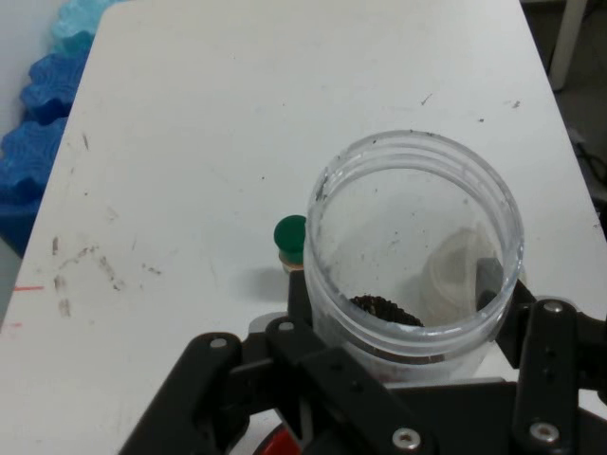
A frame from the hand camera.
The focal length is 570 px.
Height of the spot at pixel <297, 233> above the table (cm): 10.2
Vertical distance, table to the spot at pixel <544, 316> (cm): 35.7
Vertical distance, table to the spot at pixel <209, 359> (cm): 36.6
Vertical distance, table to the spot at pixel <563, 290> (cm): 0.0
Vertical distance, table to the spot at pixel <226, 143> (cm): 0.0
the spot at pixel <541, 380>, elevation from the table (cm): 37.5
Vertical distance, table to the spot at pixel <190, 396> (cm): 37.6
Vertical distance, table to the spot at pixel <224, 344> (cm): 36.2
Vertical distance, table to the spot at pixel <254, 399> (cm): 35.3
